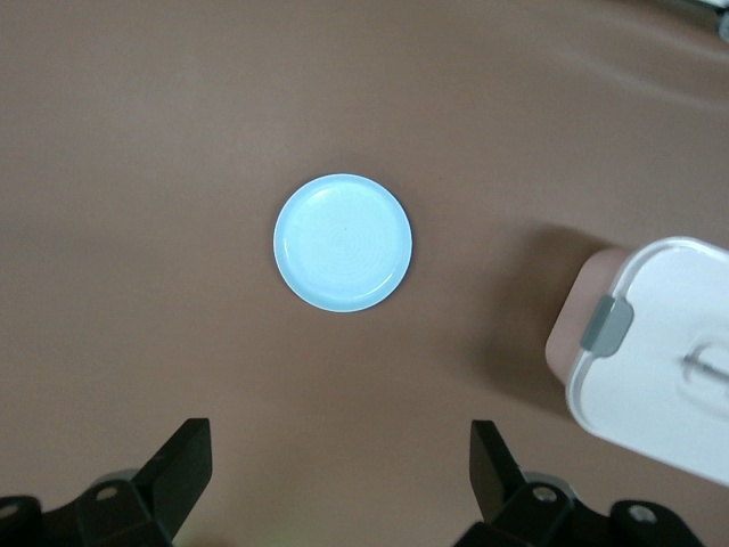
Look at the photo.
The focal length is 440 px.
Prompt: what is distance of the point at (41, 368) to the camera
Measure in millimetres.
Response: 641 millimetres.

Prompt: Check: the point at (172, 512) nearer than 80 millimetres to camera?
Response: no

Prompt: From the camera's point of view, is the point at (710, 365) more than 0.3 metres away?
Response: yes

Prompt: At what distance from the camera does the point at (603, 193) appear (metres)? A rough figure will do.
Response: It's about 0.60 metres away.

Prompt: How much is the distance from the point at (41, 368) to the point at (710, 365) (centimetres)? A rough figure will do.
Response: Somewhere around 87 centimetres.

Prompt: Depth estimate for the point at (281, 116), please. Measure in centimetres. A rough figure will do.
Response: The depth is 58 centimetres.

